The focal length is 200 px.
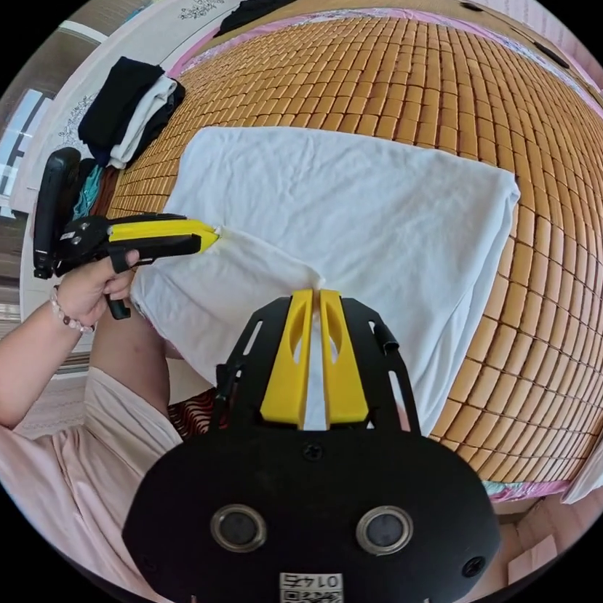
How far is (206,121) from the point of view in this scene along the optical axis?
0.297 m

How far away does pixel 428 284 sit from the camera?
0.145 m

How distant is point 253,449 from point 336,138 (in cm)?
27.5

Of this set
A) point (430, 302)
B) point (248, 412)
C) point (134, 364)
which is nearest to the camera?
point (248, 412)

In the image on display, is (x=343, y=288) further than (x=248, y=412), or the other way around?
(x=343, y=288)

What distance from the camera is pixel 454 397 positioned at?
5.70 inches

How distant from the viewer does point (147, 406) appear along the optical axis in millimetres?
305

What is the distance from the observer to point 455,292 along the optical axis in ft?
0.433

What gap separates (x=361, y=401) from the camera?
0.062 metres

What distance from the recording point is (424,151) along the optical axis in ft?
0.476

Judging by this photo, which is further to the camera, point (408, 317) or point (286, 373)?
point (408, 317)

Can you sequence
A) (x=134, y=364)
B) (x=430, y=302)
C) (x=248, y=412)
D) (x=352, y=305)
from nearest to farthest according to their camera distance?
(x=248, y=412) → (x=352, y=305) → (x=430, y=302) → (x=134, y=364)

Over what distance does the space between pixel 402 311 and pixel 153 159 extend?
2.110ft

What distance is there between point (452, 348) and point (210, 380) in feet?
0.907

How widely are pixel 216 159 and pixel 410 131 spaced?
27.4 centimetres

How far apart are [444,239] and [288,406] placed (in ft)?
0.551

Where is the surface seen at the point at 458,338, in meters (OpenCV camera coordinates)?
(0.131, 0.033, 0.138)

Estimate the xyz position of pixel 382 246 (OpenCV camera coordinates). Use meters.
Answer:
(0.071, -0.049, 0.167)

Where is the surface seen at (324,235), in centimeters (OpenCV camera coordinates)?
(2.2, -6.5, 19.2)

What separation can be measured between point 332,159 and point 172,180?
32.1 cm

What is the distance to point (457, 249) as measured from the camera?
0.131 metres

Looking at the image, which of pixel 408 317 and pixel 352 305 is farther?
pixel 408 317

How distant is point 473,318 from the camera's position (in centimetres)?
13.5
